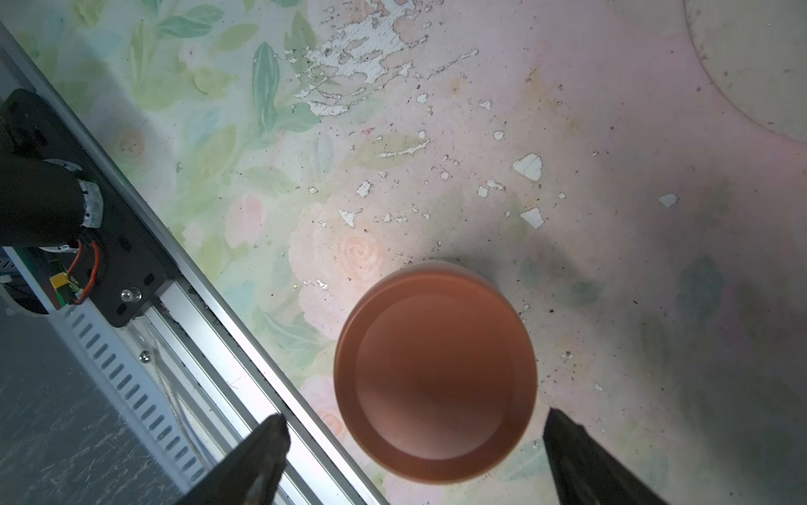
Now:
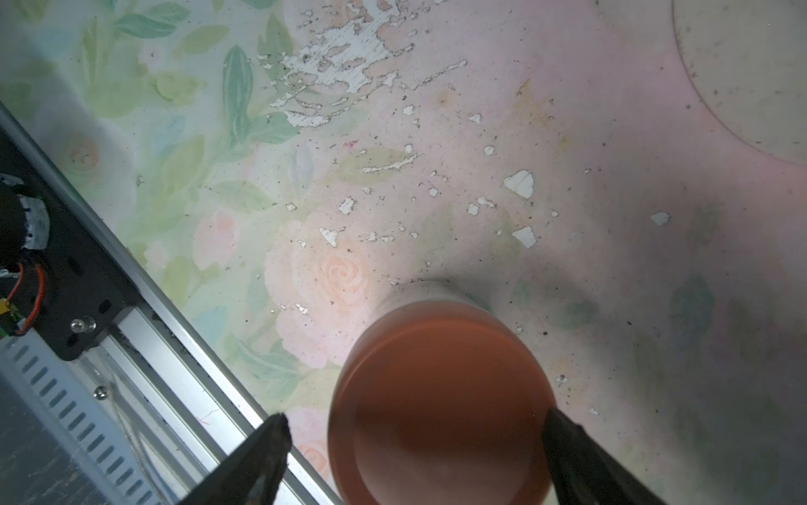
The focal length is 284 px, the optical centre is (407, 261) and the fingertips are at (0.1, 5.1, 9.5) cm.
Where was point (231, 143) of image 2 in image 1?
[260, 132]
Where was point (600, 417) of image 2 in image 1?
[605, 393]
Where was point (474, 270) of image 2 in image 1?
[483, 249]
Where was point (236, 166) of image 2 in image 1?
[264, 153]
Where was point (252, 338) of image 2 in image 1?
[277, 311]
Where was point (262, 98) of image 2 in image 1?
[288, 89]
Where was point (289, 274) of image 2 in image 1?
[310, 252]
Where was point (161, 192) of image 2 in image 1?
[197, 177]
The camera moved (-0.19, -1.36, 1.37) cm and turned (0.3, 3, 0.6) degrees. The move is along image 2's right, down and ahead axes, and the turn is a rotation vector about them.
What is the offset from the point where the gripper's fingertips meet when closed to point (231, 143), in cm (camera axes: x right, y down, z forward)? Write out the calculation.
Match in image 1: (260, 132)
Lens distortion: small, but non-square pixels can throw off triangulation
Estimated depth: about 21.2 cm
Right of the camera: about -13.2 cm
Down from the camera: about -8.2 cm
Offset = (right, down, depth) - fingertips = (-13.2, -8.2, 21.2) - (0.1, 5.1, 9.5) = (-13.3, -13.3, 11.7) cm
If I closed now, would that point be between the fingertips? no
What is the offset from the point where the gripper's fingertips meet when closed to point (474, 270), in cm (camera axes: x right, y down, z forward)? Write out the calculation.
Match in image 1: (483, 249)
Lens distortion: small, but non-square pixels can throw off triangulation
Estimated depth: about 20.7 cm
Right of the camera = (x - centre x) * depth / focal length = (474 - 407) * 20.7 / 284 = 4.9 cm
Down from the camera = (y - centre y) * depth / focal length = (270 - 261) * 20.7 / 284 = 0.7 cm
Offset = (right, down, depth) - fingertips = (4.9, 0.7, 20.7) - (0.1, 5.1, 9.5) = (4.8, -4.4, 11.2) cm
If I closed now, would that point be between the fingertips? no
